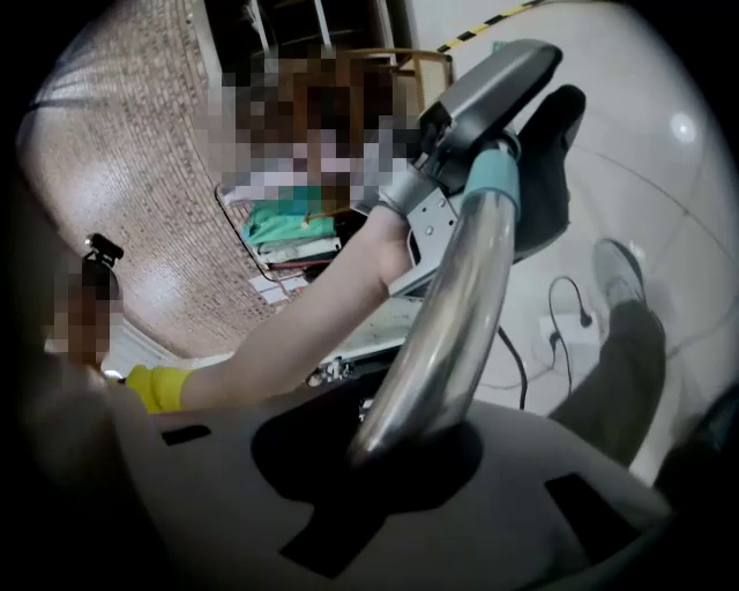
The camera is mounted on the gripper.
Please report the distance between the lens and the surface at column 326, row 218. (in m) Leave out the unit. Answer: 1.08
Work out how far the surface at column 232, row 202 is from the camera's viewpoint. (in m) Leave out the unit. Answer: 0.92
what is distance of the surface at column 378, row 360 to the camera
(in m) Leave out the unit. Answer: 2.56
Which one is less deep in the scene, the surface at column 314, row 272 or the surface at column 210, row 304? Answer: surface at column 314, row 272
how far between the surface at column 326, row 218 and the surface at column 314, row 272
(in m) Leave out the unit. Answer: 0.66
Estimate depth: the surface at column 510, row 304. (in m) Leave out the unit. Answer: 0.66
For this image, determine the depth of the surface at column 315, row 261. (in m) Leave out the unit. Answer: 1.29
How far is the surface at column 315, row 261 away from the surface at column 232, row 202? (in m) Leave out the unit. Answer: 0.73
